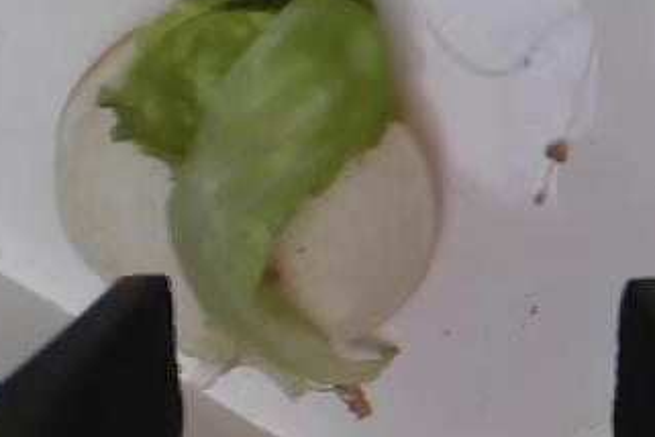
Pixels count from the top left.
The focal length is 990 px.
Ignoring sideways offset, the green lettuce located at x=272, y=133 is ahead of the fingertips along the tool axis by 89 millimeters.
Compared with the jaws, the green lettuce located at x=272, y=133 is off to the left.
